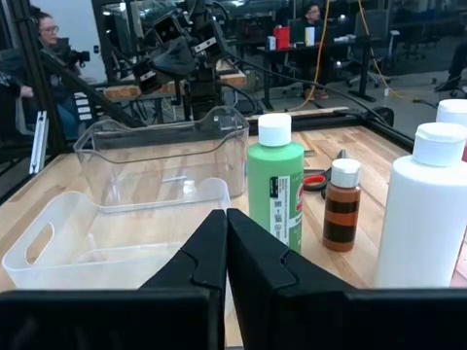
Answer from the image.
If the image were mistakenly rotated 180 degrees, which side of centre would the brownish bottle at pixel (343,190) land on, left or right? Left
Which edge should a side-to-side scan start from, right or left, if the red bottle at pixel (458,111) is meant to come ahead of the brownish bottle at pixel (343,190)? Right
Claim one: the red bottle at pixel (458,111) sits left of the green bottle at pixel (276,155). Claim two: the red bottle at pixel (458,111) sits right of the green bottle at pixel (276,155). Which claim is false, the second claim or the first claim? The first claim
